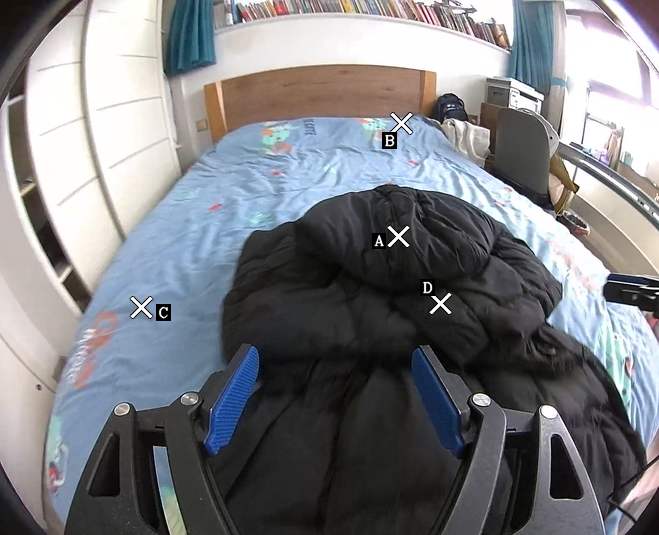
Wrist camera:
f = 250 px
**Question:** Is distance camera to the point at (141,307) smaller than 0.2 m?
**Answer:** nope

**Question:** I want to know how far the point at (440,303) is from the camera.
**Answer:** From where the picture was taken, the point at (440,303) is about 0.258 m away.

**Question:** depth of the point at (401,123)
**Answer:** In camera coordinates, the point at (401,123) has a depth of 1.280 m.

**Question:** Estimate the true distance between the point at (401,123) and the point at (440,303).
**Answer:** A straight line from the point at (401,123) to the point at (440,303) would be 1.441 m long.

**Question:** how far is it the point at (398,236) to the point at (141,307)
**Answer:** As the crow flies, the point at (398,236) to the point at (141,307) is 0.476 m.

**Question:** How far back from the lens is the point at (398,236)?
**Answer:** The point at (398,236) appears at a camera distance of 0.287 m.

